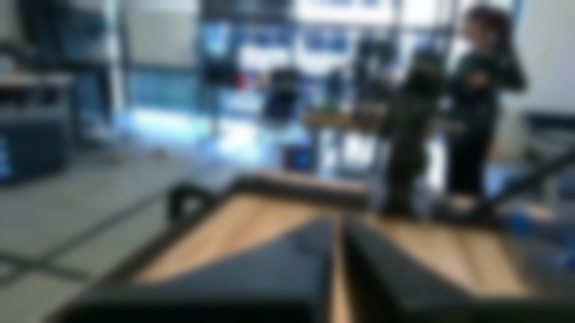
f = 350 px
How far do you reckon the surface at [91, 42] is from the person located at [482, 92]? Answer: Best guess: 4.41 m.
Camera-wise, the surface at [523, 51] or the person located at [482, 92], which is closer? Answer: Should be the person located at [482, 92].
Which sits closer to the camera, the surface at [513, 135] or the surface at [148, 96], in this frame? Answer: The surface at [513, 135] is nearer.
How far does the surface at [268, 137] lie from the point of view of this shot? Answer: Somewhere near 4.67 m.
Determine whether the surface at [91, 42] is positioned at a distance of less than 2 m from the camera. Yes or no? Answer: no
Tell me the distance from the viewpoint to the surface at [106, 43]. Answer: 4.48 m.
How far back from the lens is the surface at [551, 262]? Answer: That's 0.47 m.
